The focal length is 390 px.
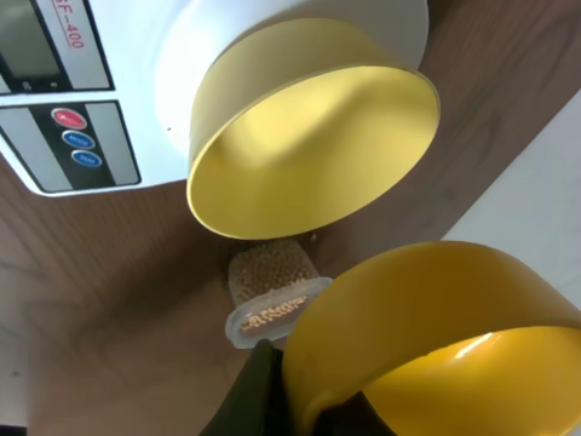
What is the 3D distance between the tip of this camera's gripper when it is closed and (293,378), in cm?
2.7

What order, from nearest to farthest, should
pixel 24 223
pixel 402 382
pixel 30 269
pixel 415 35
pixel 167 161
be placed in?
1. pixel 402 382
2. pixel 415 35
3. pixel 167 161
4. pixel 24 223
5. pixel 30 269

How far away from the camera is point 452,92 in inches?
12.36

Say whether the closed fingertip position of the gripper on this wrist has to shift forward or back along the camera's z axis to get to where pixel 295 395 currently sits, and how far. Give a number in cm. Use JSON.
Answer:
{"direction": "back", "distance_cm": 2.8}

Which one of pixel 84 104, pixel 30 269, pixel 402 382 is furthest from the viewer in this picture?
pixel 30 269

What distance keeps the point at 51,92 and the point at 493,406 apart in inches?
7.92

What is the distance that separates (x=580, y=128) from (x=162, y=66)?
43.5cm

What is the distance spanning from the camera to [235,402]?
0.211 ft

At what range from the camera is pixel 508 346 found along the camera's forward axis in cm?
9.8

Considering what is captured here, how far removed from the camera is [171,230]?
0.34m

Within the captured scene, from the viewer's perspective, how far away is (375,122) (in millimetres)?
209

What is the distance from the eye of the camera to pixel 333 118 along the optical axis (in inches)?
8.60

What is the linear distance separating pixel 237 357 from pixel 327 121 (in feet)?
2.19

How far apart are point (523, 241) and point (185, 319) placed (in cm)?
48.0

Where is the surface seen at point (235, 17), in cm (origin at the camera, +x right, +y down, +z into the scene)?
(-2.1, -7.8, 15.2)

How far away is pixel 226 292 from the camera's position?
0.53 metres

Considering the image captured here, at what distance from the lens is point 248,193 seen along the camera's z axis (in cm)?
22.4

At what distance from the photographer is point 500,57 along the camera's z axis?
0.969 ft

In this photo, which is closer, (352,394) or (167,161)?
(352,394)

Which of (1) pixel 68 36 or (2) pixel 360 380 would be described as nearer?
(2) pixel 360 380

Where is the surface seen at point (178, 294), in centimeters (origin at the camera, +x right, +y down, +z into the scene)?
(-13.5, 9.3, 47.4)

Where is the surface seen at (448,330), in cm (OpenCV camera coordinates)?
(2.4, 1.7, 6.0)

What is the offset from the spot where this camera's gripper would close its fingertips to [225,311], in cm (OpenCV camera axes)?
(-9.8, 10.9, 50.4)

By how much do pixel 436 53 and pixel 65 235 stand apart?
0.30m

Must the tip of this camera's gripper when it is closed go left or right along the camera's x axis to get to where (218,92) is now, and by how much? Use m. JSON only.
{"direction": "left", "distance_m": 0.027}

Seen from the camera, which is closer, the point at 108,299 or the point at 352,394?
the point at 352,394

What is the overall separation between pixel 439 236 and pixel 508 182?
175 millimetres
